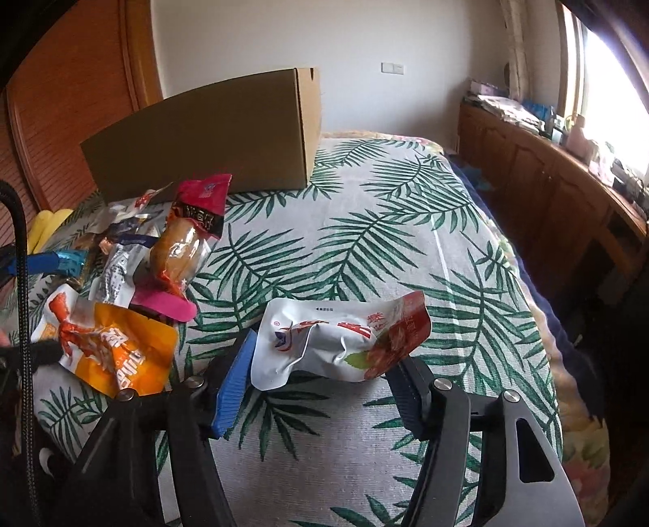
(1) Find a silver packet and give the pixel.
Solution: [114, 275]
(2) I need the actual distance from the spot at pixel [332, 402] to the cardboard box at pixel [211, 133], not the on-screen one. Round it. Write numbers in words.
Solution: Twenty-four centimetres
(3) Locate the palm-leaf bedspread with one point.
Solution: [385, 251]
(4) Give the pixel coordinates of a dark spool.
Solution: Not visible
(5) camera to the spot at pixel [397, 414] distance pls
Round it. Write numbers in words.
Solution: Ten centimetres
